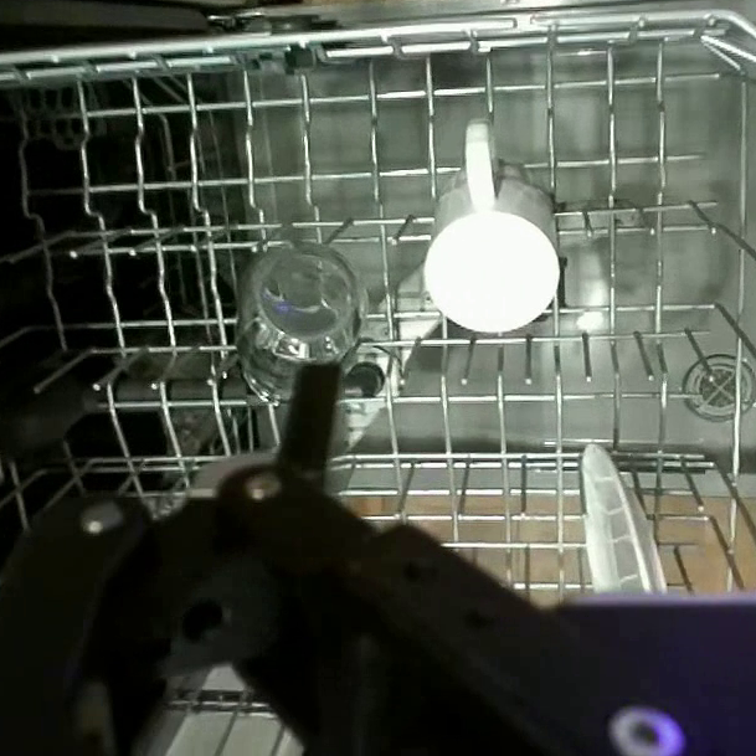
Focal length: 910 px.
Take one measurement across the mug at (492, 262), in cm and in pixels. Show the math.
Physical size ~ 11.4 cm
Endpoints: (479, 332), (512, 165)
Apparent size = sqrt((512 - 479)**2 + (332 - 165)**2) = 170 px
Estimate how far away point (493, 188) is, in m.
0.545
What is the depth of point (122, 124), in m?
0.687
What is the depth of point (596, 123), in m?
1.011
